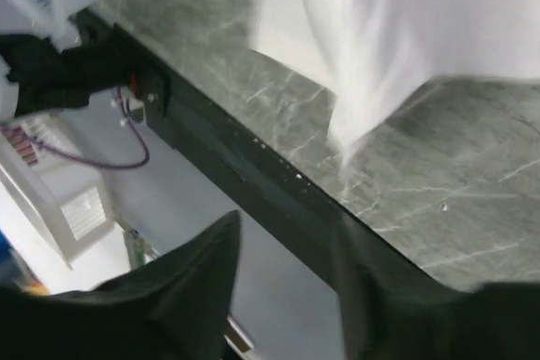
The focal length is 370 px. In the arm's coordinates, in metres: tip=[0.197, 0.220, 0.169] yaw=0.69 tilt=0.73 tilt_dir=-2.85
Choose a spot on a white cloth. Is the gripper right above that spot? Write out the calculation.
White cloth: at (400, 20)
Going straight down, the gripper lands at: (440, 97)
Gap right in the image ≈ -0.037 m
Gap up in the image ≈ 0.045 m
Image right, in the arm's axes = (cos(yaw), sin(yaw)) = (cos(0.69), sin(0.69)) = (0.771, 0.637)
Image up, in the arm's axes = (-sin(yaw), cos(yaw)) = (-0.637, 0.771)
Move = gap right * image right + gap up * image up = -0.037 * (0.771, 0.637) + 0.045 * (-0.637, 0.771) = (-0.057, 0.011) m
Goal = tip + move = (0.197, 0.220) + (-0.057, 0.011) = (0.140, 0.231) m
Length of the move = sqrt((-0.057)^2 + 0.011^2) = 0.058 m
Lined up (within 0.02 m)? 0.058 >= 0.02, so no
